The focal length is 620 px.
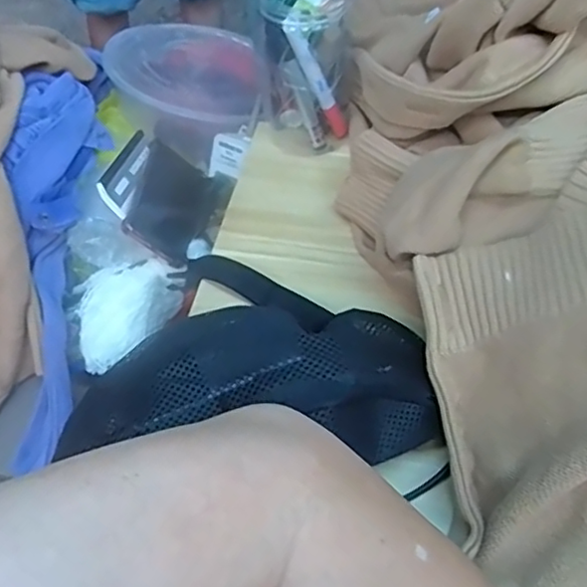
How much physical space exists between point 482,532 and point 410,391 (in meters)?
0.098

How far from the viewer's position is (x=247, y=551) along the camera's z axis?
21.6cm

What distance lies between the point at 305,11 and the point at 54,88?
29.3 centimetres

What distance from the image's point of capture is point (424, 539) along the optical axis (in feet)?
0.840

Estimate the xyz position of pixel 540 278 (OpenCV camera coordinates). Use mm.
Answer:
(159, -10, 394)

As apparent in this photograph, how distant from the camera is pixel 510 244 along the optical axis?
0.427 meters

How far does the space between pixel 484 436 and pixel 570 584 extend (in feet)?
0.318

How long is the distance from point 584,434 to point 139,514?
0.849 feet

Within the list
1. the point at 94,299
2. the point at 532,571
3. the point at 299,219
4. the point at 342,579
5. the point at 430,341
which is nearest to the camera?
the point at 342,579

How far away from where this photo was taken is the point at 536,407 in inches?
15.09

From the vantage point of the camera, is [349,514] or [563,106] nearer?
[349,514]

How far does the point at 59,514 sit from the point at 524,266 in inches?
12.88

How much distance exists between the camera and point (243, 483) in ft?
0.737

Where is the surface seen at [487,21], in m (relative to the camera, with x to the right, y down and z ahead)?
(0.138, -0.194, 0.438)

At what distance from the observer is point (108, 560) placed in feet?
0.603

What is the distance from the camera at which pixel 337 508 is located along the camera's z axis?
0.791ft

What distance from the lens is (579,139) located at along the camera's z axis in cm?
42.2

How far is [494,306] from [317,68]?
0.288 meters

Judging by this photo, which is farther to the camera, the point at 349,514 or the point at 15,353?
the point at 15,353

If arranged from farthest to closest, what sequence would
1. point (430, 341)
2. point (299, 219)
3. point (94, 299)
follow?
point (94, 299) → point (299, 219) → point (430, 341)

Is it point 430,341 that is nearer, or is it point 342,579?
point 342,579

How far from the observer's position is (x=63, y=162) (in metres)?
0.652

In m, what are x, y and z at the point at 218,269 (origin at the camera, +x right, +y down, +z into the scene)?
(-0.068, -0.022, 0.559)
